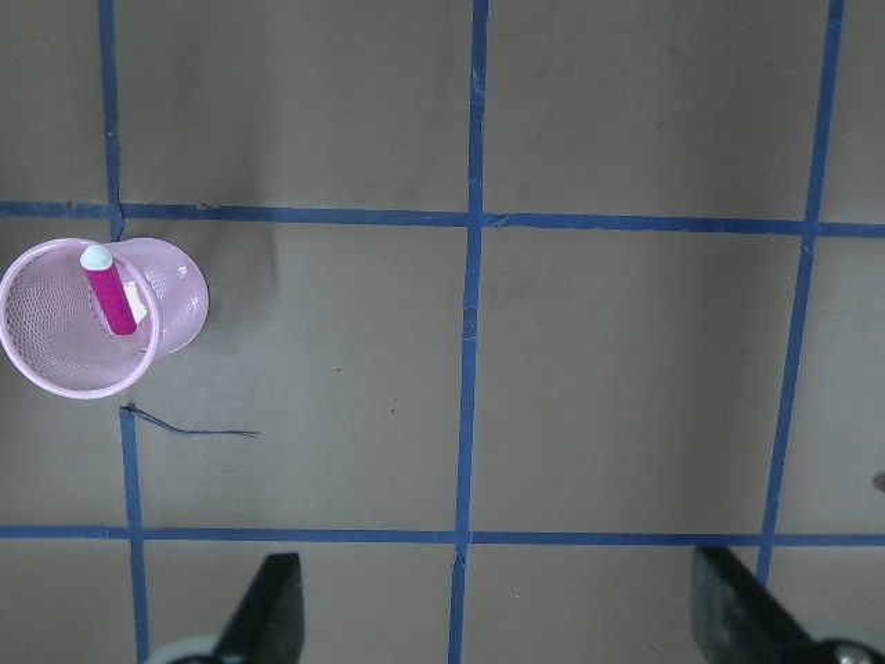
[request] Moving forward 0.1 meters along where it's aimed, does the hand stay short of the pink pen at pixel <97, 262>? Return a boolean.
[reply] true
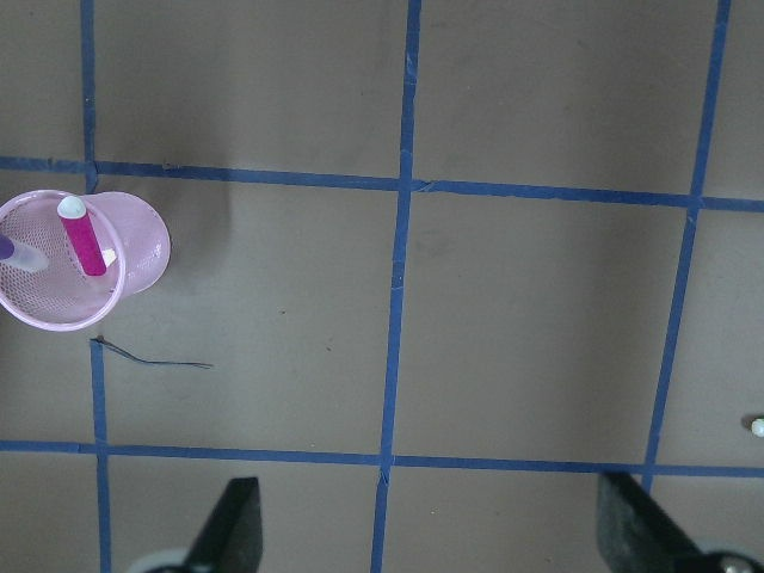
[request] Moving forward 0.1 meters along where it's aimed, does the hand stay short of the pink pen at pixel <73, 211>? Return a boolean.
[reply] true
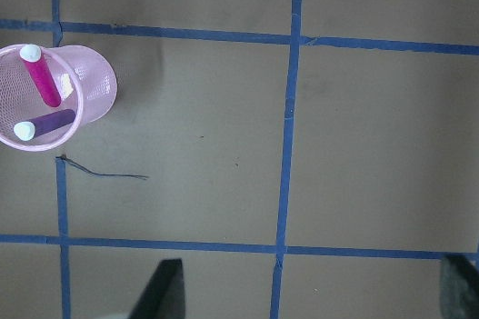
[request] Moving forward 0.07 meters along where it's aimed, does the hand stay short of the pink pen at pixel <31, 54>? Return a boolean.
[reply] true
